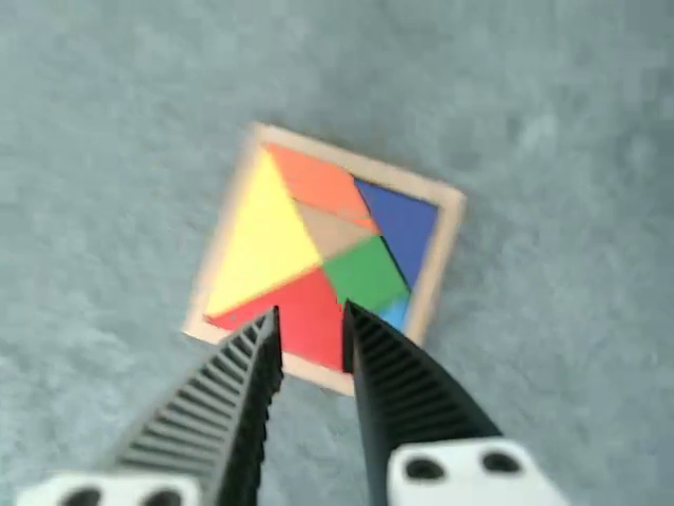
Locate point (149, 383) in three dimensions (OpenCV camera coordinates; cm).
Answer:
(-10.3, 7.0, 26.2)

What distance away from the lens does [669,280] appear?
257mm

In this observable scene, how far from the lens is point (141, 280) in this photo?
26.5 cm

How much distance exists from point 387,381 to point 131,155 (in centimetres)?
22.6

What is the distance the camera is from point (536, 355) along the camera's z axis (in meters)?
0.257

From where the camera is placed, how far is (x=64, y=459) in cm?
26.1

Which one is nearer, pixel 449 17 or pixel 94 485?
pixel 94 485

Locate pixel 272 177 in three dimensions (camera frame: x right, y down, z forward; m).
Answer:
(-0.034, -0.041, 0.255)

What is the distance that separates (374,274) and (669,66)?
19.8 centimetres

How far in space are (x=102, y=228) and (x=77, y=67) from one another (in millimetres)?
92

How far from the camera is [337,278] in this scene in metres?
0.251

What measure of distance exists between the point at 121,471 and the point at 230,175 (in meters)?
0.207

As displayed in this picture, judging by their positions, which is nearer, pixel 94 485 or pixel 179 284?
pixel 94 485

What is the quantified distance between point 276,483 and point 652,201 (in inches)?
9.97

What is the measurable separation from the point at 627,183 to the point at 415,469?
0.245 meters

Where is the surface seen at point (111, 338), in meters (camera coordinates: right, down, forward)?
(-0.124, 0.047, 0.264)

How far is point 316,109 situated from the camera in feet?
0.869

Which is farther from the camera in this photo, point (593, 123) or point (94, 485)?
point (593, 123)

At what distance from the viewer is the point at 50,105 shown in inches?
10.63

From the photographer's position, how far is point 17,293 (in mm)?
267

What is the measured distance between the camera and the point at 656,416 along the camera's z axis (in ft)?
0.832
